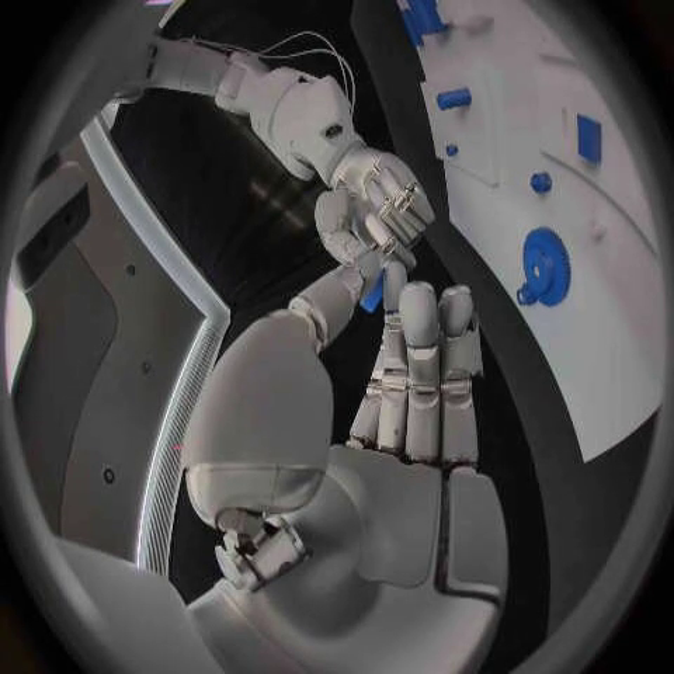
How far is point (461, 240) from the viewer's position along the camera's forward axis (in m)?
0.34

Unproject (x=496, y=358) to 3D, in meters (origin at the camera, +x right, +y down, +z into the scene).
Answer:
(0.315, 0.036, 0.303)

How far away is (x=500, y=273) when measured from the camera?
21.2 cm

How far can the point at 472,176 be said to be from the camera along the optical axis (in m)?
0.19

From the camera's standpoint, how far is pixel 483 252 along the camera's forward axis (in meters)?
0.24

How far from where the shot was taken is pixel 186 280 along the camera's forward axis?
46.77 inches

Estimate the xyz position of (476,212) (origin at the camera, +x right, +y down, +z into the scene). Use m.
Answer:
(0.209, -0.152, 0.222)

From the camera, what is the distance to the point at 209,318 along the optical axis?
1.35 metres

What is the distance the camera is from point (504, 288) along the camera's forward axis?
22.0 cm

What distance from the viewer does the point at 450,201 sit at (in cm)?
29.9

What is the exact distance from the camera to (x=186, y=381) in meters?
1.12
